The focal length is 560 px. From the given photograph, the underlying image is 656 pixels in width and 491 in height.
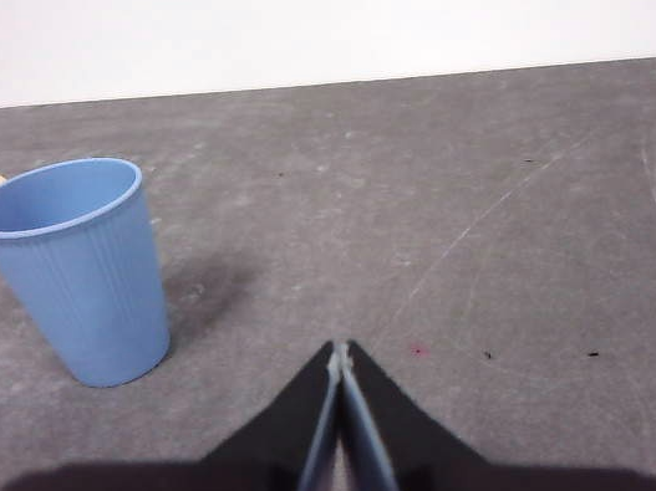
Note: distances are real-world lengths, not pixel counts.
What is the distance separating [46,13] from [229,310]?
0.61 meters

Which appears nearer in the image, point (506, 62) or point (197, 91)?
point (506, 62)

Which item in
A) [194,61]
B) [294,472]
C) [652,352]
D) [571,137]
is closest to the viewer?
[294,472]

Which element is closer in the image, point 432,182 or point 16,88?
point 432,182

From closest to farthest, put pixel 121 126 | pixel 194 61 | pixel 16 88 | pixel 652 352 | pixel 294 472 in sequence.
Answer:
pixel 294 472 < pixel 652 352 < pixel 121 126 < pixel 194 61 < pixel 16 88

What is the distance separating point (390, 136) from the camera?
22.31 inches

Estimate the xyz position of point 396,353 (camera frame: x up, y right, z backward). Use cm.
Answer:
(-5.9, 3.7, -30.3)

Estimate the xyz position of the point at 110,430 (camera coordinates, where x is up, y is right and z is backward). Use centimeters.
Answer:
(-9.2, -10.8, -28.3)

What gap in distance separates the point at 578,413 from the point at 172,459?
0.19 metres

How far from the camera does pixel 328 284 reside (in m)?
0.37

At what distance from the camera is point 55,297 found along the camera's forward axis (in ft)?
0.87

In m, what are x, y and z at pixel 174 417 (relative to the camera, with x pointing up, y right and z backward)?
(-0.086, -0.077, -0.285)

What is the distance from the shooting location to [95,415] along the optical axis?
29.2cm

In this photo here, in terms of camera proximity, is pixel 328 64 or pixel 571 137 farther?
pixel 328 64

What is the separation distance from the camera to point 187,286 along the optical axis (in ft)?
1.25

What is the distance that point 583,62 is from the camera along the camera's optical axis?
0.69 metres

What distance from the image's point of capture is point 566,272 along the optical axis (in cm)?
34.3

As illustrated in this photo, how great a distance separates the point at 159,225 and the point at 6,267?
0.685ft

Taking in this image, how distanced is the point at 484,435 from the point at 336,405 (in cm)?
16.2

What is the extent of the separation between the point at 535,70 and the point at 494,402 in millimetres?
542

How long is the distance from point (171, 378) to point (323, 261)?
13.0 cm

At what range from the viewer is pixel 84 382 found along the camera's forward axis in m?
0.31

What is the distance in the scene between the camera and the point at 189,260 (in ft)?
1.35
